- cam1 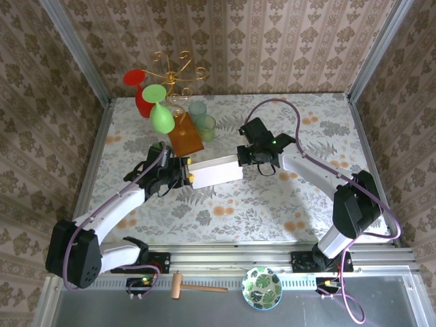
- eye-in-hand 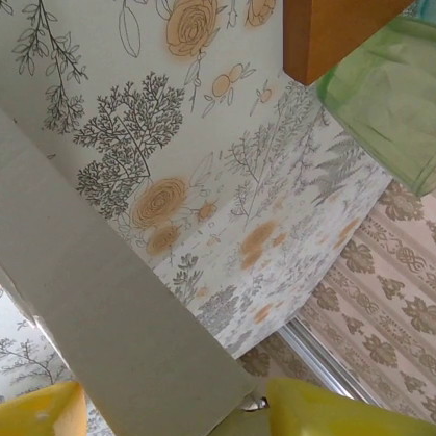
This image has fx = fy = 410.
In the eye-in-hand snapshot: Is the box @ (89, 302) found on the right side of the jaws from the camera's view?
no
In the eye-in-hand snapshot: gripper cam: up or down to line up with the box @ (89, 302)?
up
